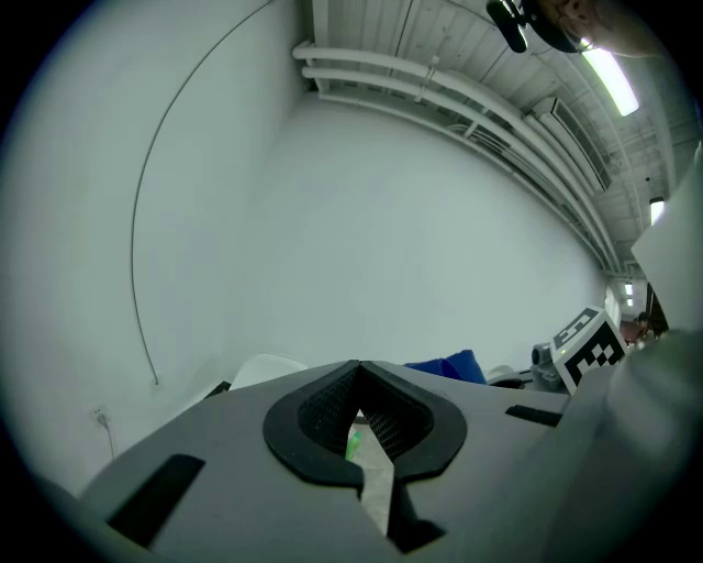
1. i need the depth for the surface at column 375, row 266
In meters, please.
Approximately 1.109 m.
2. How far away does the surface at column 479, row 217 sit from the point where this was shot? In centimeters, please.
The depth is 114.9 cm.
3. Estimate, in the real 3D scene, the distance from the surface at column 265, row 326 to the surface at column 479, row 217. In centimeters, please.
About 189.2 cm apart.
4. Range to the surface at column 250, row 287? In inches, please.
Close to 41.6 in.
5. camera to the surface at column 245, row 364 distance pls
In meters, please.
The surface at column 245, row 364 sits about 0.728 m away.
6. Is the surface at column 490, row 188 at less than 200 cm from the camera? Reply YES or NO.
YES.
